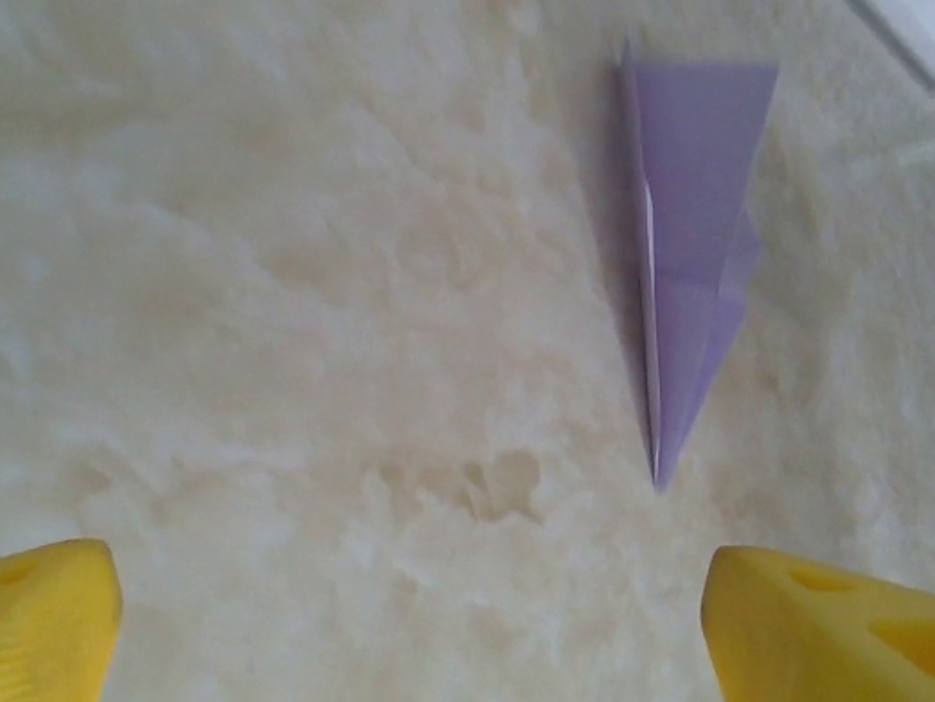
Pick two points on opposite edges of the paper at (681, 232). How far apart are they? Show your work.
True span ≈ 19.4 cm
Edge pixels: (656, 486), (699, 64)
Apparent span = sqrt((699 - 656)^2 + (486 - 64)^2) = 424 px
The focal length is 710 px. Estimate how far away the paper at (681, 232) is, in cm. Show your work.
Depth = focal length * true span / apparent span = 710 * 19.4 / 424 = 32.5 cm
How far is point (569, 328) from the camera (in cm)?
30.3
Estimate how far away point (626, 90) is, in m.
0.347
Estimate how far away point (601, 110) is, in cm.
34.0
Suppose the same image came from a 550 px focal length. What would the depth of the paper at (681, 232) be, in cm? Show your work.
Depth = focal length * true span / apparent span = 550 * 19.4 / 424 = 25.2 cm
